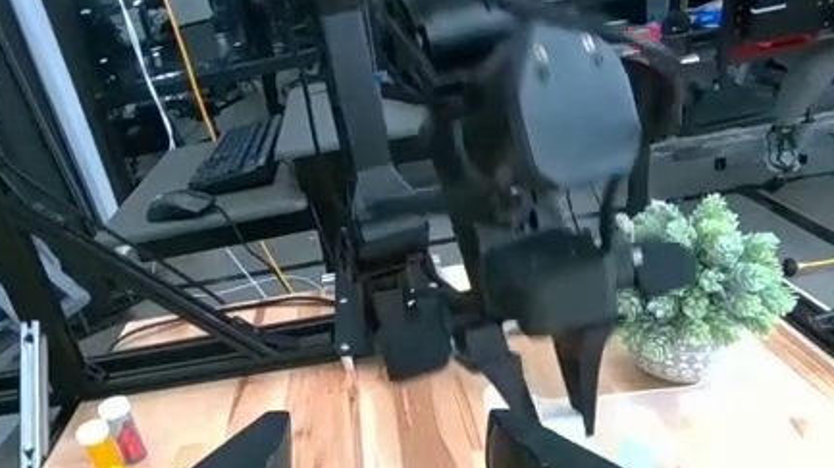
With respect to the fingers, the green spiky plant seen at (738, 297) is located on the right.
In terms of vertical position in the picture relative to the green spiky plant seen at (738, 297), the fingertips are further down.
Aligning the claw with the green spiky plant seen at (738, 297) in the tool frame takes 28.3 centimeters right and 8.5 centimeters down.
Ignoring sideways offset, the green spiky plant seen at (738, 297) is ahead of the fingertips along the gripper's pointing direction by 33.9 centimeters.
